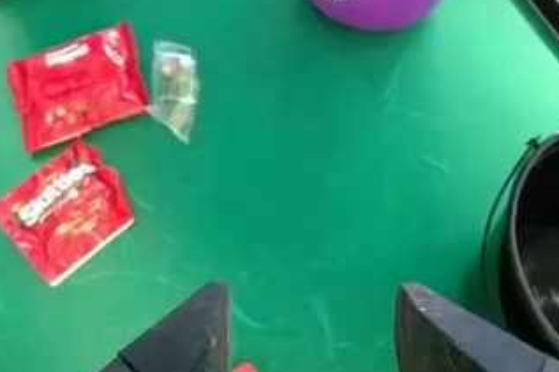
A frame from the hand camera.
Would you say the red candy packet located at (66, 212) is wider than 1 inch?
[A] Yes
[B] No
[A] Yes
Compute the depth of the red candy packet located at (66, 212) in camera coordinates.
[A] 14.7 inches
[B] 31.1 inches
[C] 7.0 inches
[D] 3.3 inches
[A] 14.7 inches
